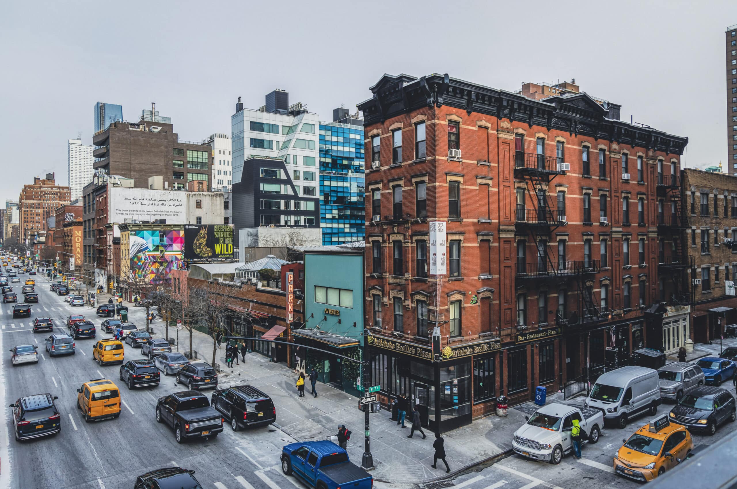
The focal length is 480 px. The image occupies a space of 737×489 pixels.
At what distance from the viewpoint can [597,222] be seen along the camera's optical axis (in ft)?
123

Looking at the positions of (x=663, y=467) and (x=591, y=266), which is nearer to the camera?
(x=663, y=467)

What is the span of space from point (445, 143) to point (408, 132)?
8.58 feet

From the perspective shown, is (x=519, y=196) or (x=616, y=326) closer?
(x=519, y=196)

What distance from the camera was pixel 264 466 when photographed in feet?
71.1

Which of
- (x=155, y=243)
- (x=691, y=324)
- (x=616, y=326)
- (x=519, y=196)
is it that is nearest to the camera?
(x=519, y=196)

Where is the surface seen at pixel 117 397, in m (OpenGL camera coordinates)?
(-14.08, -8.62, -27.20)

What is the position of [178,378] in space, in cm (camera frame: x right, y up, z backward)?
(-1365, -966, -3481)

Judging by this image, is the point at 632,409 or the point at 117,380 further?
the point at 117,380

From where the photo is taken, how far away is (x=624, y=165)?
40031mm

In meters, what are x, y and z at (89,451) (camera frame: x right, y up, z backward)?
(-13.13, -9.75, -22.78)

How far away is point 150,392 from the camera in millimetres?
32875

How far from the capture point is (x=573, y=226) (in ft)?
115

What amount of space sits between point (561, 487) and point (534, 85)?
30669 mm

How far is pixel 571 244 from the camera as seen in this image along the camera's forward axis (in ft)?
115

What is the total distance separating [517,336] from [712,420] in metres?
10.5

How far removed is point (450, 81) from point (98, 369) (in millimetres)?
34435

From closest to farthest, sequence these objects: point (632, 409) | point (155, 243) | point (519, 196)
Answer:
point (632, 409) < point (519, 196) < point (155, 243)

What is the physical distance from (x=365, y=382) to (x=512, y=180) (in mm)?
16700

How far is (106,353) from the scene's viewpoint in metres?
39.5

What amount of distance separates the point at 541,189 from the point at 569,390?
45.5 feet

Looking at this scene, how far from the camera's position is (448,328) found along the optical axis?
2727cm

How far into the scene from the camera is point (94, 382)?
93.1ft
